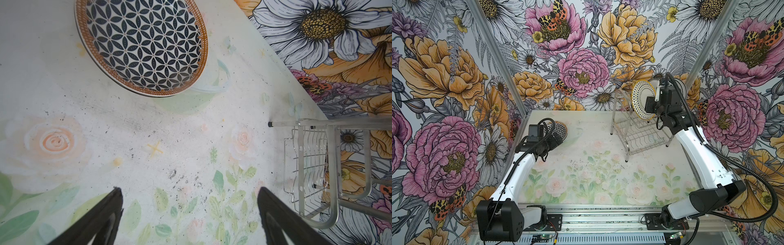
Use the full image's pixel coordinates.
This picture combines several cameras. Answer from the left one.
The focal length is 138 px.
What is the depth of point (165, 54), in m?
0.26
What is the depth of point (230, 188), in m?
0.34
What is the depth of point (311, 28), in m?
0.39
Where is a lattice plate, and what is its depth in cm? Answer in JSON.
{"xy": [140, 44], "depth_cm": 23.4}
